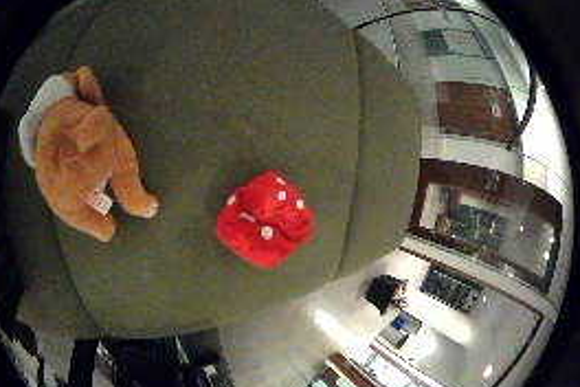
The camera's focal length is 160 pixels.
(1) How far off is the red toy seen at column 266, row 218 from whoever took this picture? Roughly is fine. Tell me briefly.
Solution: I'd say 7 inches.
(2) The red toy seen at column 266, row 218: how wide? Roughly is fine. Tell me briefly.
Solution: I'd say 4 inches.
